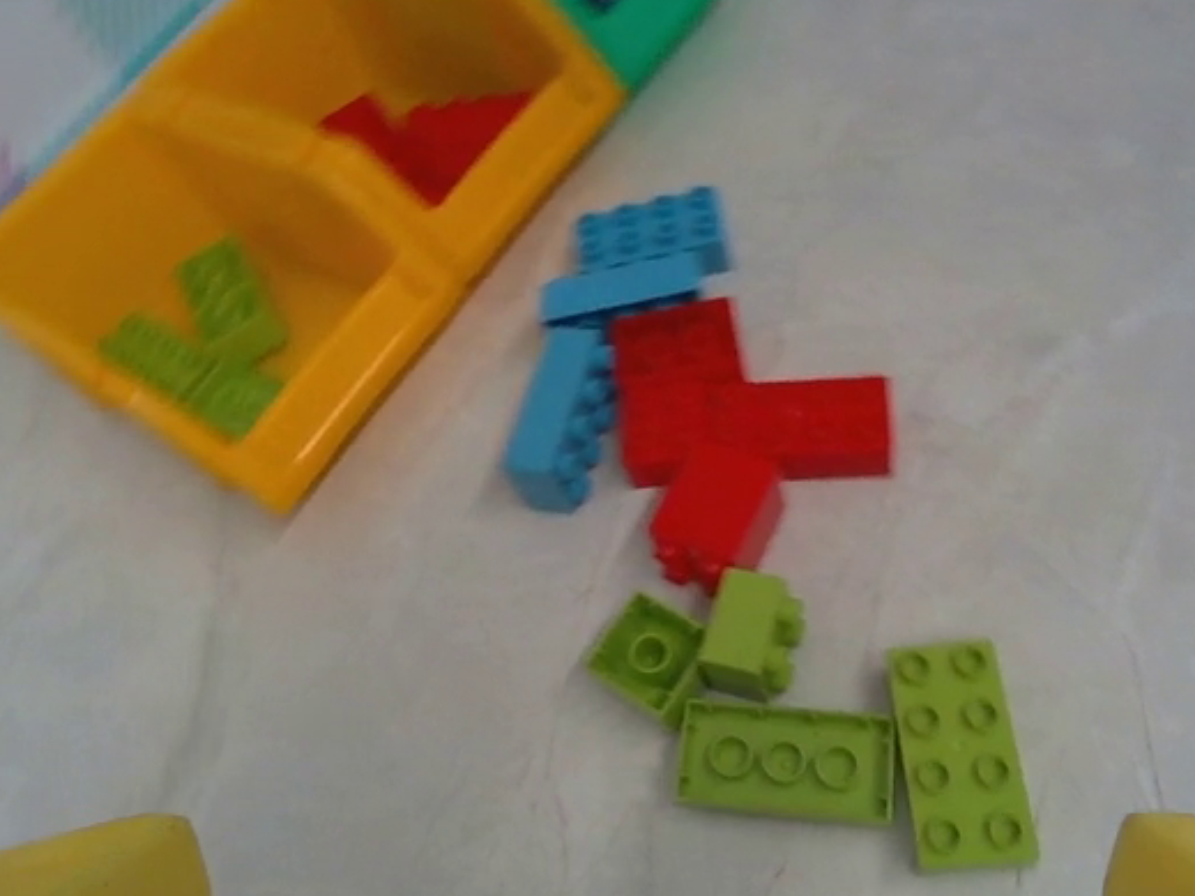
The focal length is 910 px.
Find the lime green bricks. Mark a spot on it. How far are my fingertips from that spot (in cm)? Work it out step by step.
Where the fingertips would meet: at (655, 863), depth ≈ 9.3 cm
Lime green bricks: at (846, 735), depth ≈ 27.3 cm
Ahead = object depth - fingertip depth = 27.3 - 9.3 = 18.0 cm
Right of the fingertips ≈ 5.9 cm
Down from the fingertips ≈ 3.0 cm
Straight-line distance = √(ahead² + right² + down²) = √(18.0² + 5.9² + 3.0²) = 19.2 cm
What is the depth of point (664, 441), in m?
0.325
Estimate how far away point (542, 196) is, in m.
0.427
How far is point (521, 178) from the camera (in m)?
0.384
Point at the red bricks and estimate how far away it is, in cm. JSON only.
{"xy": [742, 415], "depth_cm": 32.3}
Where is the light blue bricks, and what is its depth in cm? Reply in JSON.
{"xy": [615, 312], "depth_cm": 35.0}
